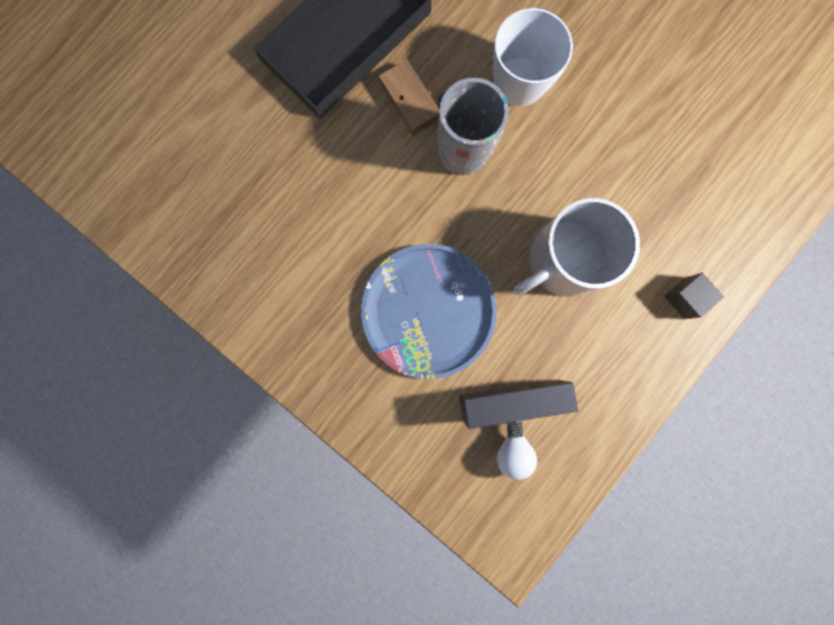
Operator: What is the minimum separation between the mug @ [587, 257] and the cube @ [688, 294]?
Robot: 6.7 centimetres
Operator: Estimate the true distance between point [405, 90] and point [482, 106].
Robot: 9.3 centimetres
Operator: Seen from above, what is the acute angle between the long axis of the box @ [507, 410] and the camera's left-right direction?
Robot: 9 deg
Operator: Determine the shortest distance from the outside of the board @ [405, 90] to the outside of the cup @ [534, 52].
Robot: 6.4 centimetres
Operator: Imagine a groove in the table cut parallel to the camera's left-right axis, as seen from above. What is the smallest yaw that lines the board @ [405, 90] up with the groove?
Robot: 58 deg
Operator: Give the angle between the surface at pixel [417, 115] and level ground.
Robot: 1 deg
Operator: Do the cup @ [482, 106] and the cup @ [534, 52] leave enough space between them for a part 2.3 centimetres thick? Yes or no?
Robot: yes
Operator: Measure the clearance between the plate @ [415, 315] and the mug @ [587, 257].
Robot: 2.4 centimetres
